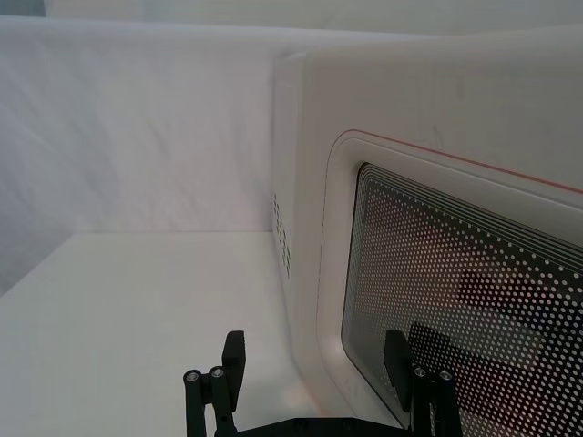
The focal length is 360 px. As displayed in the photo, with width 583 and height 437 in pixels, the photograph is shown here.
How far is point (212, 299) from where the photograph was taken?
16.32 inches

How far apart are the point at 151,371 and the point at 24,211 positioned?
38.3 centimetres

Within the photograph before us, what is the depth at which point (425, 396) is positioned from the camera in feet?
0.483

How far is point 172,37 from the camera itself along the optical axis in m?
0.461

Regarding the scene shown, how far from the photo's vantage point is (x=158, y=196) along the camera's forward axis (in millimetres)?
548

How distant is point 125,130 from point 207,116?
0.381 ft

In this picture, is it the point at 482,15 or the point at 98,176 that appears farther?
the point at 482,15

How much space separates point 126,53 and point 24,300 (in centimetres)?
32.2

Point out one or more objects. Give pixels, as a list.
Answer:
- dotted dark window [465,291]

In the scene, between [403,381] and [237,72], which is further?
[237,72]

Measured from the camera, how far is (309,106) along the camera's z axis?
0.721 ft

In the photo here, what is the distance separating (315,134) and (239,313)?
0.807 ft

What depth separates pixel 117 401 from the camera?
0.937ft

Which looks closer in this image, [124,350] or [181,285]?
[124,350]

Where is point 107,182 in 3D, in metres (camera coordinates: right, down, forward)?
(-0.276, -0.053, 0.530)

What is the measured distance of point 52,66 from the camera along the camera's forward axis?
1.506 ft

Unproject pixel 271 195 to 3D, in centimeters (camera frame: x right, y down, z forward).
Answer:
(-3.7, -3.6, 56.7)

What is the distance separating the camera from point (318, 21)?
574mm
